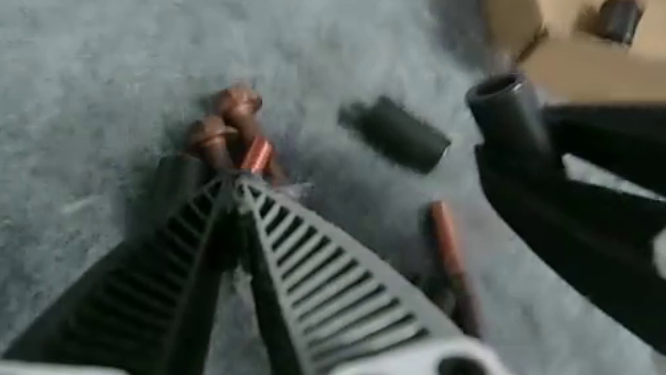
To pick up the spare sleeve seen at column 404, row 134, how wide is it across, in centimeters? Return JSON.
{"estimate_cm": 1.9}
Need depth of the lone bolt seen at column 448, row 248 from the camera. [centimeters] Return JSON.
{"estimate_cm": 21.3}
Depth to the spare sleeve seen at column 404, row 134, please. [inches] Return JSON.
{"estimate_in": 9.0}
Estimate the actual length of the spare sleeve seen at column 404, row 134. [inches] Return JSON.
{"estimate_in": 1.5}
